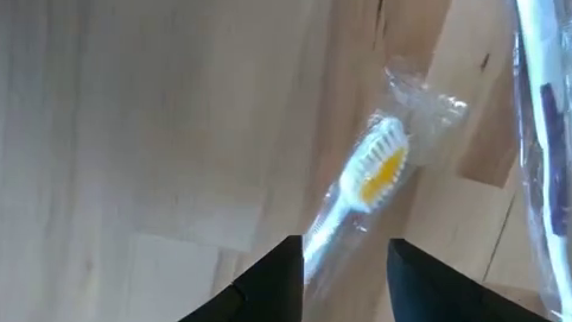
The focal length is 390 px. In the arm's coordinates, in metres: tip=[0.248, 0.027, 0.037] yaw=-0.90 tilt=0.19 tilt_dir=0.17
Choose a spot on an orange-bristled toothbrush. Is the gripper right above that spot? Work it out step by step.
Orange-bristled toothbrush: at (360, 194)
Where the gripper would land: (331, 229)
Error right in the picture ≈ 0.008 m
Error up in the picture ≈ 0.015 m
Picture right, in the arm's axes = (cos(yaw), sin(yaw)) = (cos(-0.90), sin(-0.90)) = (0.622, -0.783)
Picture up, in the arm's axes = (-sin(yaw), cos(yaw)) = (0.783, 0.622)
Move = error right * picture right + error up * picture up = 0.008 * (0.622, -0.783) + 0.015 * (0.783, 0.622) = (0.017, 0.003) m
New position = tip + move = (0.248, 0.027) + (0.017, 0.003) = (0.265, 0.030) m
Length of the move = sqrt(0.017^2 + 0.003^2) = 0.017 m
Lined up (within 0.02 m)? 0.017 < 0.02, so yes
